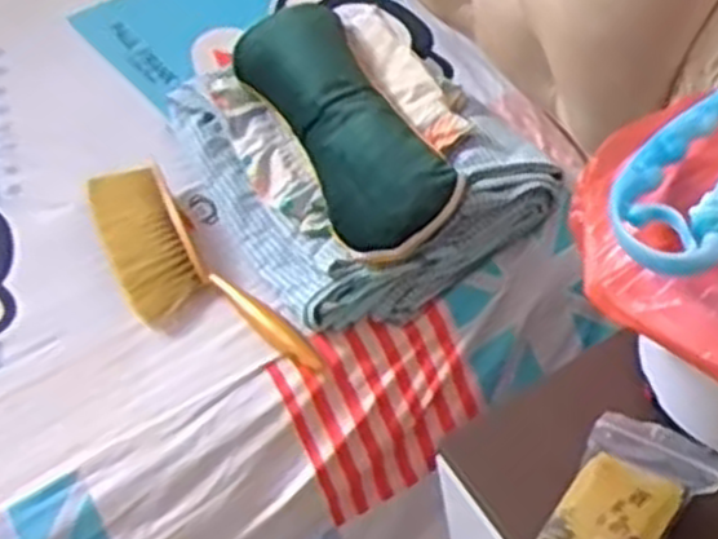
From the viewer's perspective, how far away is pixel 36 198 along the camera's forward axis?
1.367 metres

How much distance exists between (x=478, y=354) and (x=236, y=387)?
9.84 inches

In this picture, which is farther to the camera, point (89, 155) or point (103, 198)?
point (89, 155)

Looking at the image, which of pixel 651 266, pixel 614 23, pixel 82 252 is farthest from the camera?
pixel 82 252

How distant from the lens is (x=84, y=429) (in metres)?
1.075

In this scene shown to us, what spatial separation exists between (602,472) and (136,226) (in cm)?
70.1

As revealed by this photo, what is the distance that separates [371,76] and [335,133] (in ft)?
0.411

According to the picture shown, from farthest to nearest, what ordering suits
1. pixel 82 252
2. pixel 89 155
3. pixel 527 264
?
pixel 89 155 → pixel 82 252 → pixel 527 264

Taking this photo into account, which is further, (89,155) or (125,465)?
(89,155)

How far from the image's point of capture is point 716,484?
66.5 centimetres

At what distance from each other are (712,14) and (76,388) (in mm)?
732

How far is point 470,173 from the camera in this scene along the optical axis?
1105 millimetres

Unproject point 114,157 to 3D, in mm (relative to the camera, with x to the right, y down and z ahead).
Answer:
(-316, -149, 1435)

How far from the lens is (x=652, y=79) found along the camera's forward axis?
0.978 metres

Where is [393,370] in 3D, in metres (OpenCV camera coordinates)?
(0.039, 0.105, 1.067)

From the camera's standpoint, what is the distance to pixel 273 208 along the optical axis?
1.209 metres

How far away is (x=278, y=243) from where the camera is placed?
3.839 feet

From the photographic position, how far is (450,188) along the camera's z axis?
1.054 metres

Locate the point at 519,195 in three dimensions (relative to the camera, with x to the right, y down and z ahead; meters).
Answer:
(0.177, -0.081, 1.097)

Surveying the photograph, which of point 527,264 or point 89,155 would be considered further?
point 89,155

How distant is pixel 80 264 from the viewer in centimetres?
119.7

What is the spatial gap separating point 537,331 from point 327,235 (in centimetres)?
25.3

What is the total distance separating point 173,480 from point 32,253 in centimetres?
35.3
